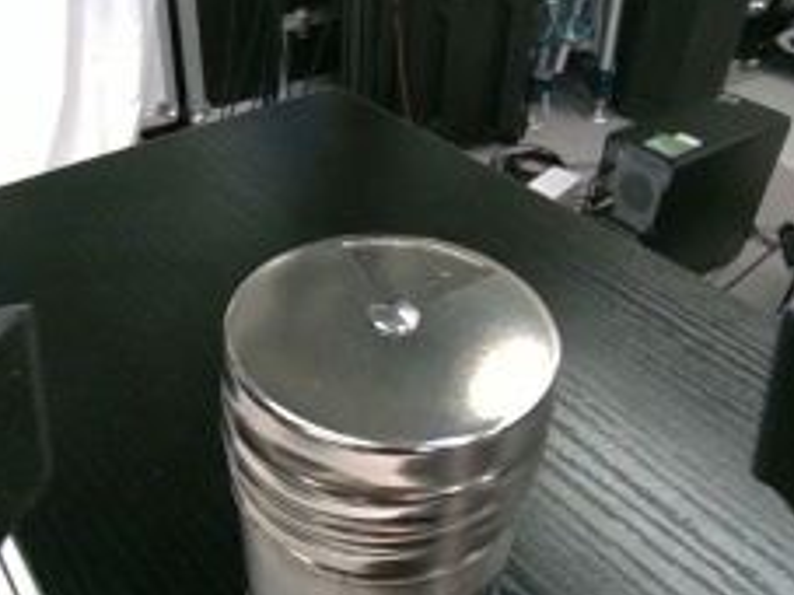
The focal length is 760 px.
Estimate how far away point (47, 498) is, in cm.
16.7
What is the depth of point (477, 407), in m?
0.08
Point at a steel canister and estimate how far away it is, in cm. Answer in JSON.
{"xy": [390, 463], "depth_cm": 7.7}
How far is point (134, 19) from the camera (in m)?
1.70
